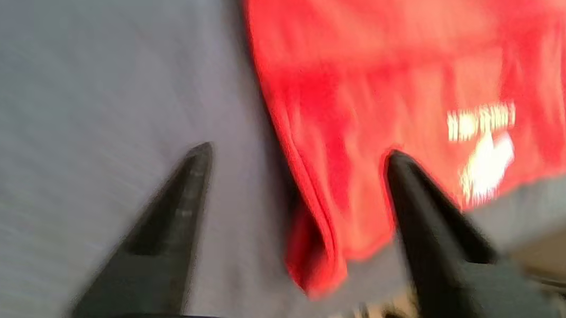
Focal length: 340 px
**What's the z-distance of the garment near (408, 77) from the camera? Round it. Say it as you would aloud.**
twenty-four centimetres

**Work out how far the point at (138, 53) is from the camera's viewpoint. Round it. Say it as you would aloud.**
fifteen centimetres

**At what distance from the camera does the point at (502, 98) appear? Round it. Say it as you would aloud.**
thirty-two centimetres

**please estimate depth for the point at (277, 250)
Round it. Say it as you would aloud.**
twenty-one centimetres

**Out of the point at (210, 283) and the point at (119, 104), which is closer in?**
the point at (119, 104)

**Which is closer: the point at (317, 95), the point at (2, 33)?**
the point at (2, 33)

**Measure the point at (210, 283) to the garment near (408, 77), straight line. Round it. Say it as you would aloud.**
eighteen centimetres

